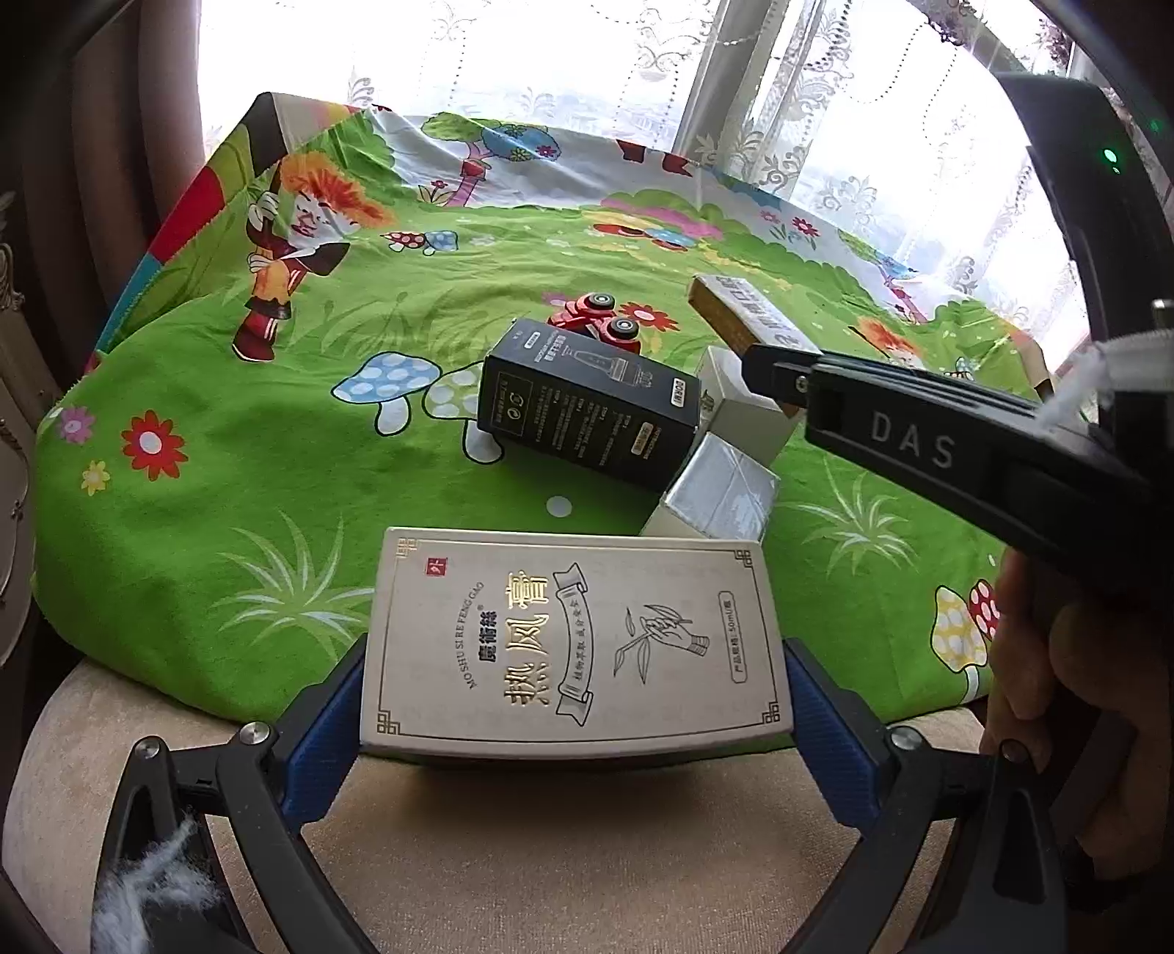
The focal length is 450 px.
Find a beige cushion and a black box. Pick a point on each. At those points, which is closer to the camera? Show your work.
Beige cushion: pixel (703, 856), depth ≈ 10.9 cm
Black box: pixel (580, 398), depth ≈ 16.3 cm
Depths: 10.9 < 16.3
Closer: beige cushion
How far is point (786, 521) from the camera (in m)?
0.20
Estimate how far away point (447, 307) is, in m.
0.24
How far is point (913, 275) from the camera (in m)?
0.50
